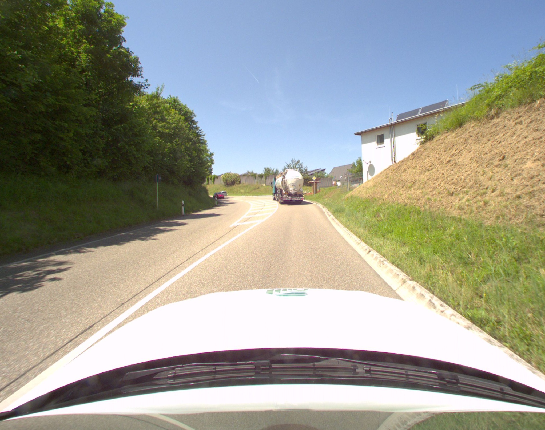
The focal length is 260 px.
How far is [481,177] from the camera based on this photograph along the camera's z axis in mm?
6365

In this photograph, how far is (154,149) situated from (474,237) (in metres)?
21.4

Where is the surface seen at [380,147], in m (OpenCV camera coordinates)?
(10.01, -6.25, 23.13)

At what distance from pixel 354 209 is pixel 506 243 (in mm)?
8824

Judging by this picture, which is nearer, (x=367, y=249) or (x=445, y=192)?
(x=367, y=249)

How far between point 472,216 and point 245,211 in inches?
690

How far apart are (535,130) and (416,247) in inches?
168

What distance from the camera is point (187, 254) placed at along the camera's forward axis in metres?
6.87

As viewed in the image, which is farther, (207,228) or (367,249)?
(207,228)

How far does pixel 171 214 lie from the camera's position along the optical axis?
18.7 m

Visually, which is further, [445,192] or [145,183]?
[145,183]

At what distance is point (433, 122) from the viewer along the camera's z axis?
11996 mm

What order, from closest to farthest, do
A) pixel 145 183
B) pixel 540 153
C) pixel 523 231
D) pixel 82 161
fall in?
1. pixel 523 231
2. pixel 540 153
3. pixel 82 161
4. pixel 145 183

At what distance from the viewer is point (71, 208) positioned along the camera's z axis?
11022 millimetres

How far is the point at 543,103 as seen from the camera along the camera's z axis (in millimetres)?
6517

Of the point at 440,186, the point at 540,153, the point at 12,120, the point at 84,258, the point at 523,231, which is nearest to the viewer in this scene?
the point at 523,231

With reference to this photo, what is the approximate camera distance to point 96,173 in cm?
1483

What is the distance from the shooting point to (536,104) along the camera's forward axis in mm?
6620

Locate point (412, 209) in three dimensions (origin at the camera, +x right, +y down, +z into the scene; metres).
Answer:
(4.43, -0.19, 8.03)

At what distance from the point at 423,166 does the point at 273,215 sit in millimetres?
9964

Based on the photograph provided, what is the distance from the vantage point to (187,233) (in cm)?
1031

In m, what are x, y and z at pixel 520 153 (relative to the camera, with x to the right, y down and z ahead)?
(5.89, -1.45, 5.78)

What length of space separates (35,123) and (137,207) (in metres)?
6.58
